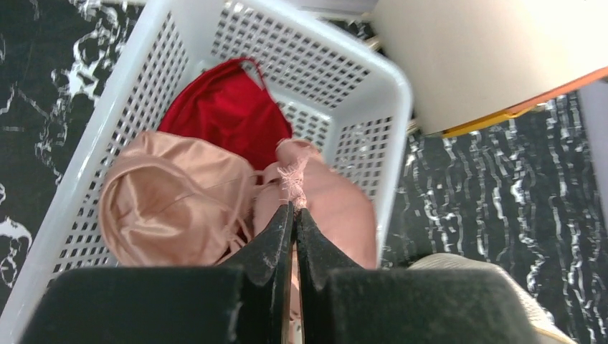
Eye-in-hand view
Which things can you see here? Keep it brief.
White basket, pink fabric items, red fabric item, pale curved object, dark gripper.

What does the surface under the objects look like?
It is a dark surface with a pale, branching floral pattern.

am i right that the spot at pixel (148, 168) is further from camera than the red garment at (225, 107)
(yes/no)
no

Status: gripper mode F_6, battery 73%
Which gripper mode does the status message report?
The gripper mode is F_6.

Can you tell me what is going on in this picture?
A dark gripper is positioned over a white plastic basket holding shiny pink fabric items and a red one.

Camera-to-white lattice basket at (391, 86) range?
13.1in

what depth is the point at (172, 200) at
10.5in

